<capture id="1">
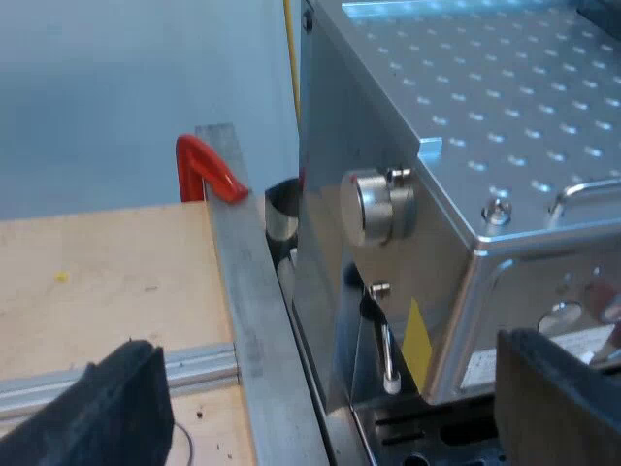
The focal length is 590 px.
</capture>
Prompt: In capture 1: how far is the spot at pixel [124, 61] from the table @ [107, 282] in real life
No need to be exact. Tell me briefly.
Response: Just about 57 centimeters.

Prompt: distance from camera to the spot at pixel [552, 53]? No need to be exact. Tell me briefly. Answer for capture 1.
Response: 30 centimeters, roughly.

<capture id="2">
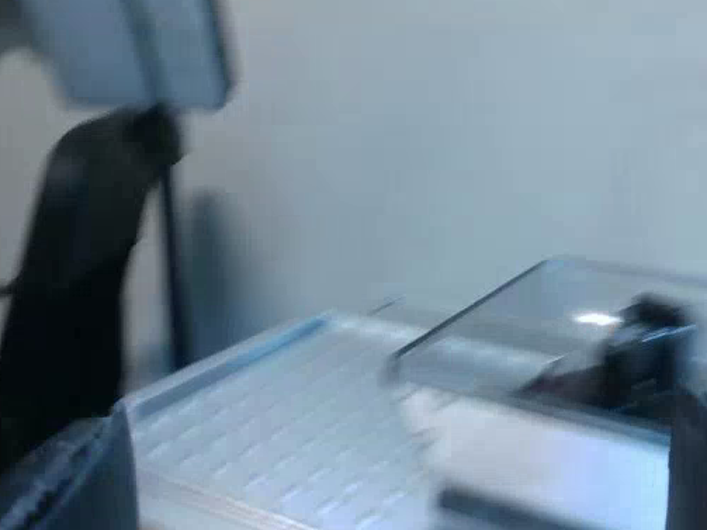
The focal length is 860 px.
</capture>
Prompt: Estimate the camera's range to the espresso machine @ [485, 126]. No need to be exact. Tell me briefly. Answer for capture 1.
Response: Approximately 25 centimeters.

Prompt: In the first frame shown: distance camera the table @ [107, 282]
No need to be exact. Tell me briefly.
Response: 60 centimeters or so.

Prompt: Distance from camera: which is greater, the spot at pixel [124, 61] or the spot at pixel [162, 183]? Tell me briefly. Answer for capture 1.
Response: My answer is the spot at pixel [162, 183].

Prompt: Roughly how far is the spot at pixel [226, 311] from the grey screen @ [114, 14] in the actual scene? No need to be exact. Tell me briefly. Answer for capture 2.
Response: Roughly 71 centimeters.

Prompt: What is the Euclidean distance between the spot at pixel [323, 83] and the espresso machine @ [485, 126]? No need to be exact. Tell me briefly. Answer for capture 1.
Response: Just about 12 centimeters.

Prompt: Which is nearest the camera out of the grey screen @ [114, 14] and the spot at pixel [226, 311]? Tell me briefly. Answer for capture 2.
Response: the grey screen @ [114, 14]

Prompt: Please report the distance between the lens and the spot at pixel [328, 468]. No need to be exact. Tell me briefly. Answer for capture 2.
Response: That's 34 centimeters.

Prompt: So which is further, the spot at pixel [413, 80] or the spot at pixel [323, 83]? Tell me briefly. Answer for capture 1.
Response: The spot at pixel [323, 83].

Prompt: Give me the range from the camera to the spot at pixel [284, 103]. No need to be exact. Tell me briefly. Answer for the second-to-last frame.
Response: Approximately 117 centimeters.

